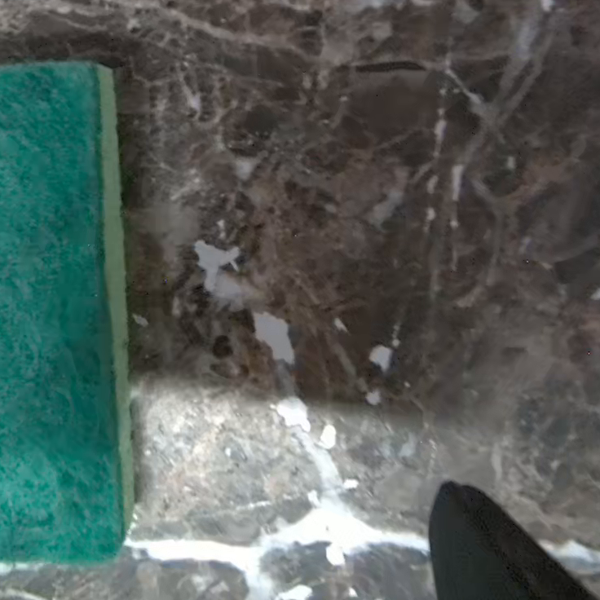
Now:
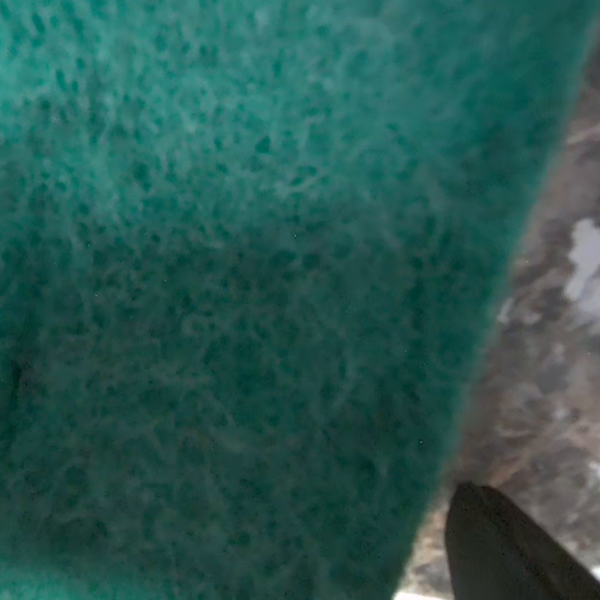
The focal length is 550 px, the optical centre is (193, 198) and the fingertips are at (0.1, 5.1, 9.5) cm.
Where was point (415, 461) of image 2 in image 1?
[87, 390]
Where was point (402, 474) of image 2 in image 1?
[81, 400]
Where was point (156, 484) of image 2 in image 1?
out of view
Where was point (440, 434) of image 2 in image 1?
[95, 369]
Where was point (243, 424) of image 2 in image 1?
out of view
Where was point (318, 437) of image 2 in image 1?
[32, 385]
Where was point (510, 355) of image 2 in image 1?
[189, 335]
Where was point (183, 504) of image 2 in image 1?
out of view
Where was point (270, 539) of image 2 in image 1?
[24, 463]
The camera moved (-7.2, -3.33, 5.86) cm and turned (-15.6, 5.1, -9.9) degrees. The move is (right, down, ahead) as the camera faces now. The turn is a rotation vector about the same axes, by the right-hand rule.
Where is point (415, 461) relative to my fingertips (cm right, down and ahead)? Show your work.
Same point in image 1: (87, 390)
Lens distortion: small
Without the rotation = (87, 390) rotated by (15.6, -5.1, 9.9) degrees = (24, 212)
Shift in x = 24 - 415 = -391 px
Pixels from centre = 24 - 193 = -169 px
Depth = (focal length * move right - pixels from centre * move ahead) / shift = (550 * (-7.2) - (-169) * 5.86) / (-391) = (-3960 - (-990.34)) / (-391) = -2969.66 / (-391) = 7.6 cm
Right of the camera ~ 3.1 cm
Down from the camera ~ 3.4 cm
Offset = (right, down, depth) - fingertips = (3.1, 3.4, 7.6) - (0.1, 5.1, 9.5) = (3.0, -1.7, -1.9) cm
Between the fingers? no
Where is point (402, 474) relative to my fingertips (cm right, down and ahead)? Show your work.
Same point in image 1: (81, 400)
Lens distortion: small
Without the rotation = (81, 400) rotated by (15.6, -5.1, 9.9) degrees = (17, 220)
Shift in x = 17 - 402 = -385 px
Pixels from centre = 17 - 193 = -176 px
Depth = (focal length * move right - pixels from centre * move ahead) / shift = (550 * (-7.2) - (-176) * 5.86) / (-385) = (-3960 - (-1031.36)) / (-385) = -2928.64 / (-385) = 7.6 cm
Right of the camera ~ 2.9 cm
Down from the camera ~ 3.6 cm
Offset = (right, down, depth) - fingertips = (2.9, 3.6, 7.6) - (0.1, 5.1, 9.5) = (2.8, -1.5, -1.9) cm
Between the fingers? no
